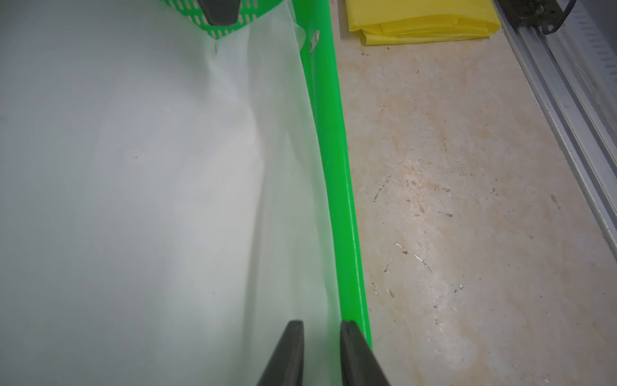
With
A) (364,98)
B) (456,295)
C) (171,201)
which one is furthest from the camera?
(364,98)

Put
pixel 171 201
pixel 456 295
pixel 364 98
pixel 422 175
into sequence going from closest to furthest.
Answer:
pixel 171 201, pixel 456 295, pixel 422 175, pixel 364 98

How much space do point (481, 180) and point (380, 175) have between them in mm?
108

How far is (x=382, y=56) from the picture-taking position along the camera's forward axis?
0.28 metres

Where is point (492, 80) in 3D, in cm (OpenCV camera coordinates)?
(22.1, -14.6, 27.2)

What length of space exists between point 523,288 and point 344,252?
195mm

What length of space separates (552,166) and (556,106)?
0.08 meters

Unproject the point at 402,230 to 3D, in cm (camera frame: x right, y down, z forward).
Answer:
(8.4, 2.4, 20.9)

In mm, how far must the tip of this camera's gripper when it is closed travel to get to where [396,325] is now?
120

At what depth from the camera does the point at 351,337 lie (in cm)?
8.0

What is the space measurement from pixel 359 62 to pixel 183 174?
0.25m

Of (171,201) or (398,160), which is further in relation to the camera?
(398,160)

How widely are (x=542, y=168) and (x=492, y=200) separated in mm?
75

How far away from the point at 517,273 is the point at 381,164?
6.14 inches

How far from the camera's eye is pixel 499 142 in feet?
0.80

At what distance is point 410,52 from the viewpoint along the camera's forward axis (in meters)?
0.28

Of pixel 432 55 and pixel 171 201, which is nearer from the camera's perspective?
pixel 171 201

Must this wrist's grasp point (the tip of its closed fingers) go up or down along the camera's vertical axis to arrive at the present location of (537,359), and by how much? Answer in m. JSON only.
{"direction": "down", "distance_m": 0.069}

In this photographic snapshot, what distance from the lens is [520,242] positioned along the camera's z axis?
8.22 inches

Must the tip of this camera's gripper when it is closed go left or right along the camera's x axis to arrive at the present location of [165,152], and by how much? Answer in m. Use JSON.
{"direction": "left", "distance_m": 0.093}

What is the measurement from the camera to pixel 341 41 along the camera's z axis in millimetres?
284

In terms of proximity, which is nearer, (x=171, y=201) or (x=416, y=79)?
(x=171, y=201)

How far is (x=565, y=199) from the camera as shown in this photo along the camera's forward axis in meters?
0.22

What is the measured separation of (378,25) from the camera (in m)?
0.28

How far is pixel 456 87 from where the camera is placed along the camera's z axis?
0.27 meters

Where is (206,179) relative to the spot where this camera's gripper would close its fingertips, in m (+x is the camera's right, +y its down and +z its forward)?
(-0.070, -0.065, 0.041)

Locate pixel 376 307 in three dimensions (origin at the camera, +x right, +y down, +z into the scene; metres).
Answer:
(0.052, 0.083, 0.187)
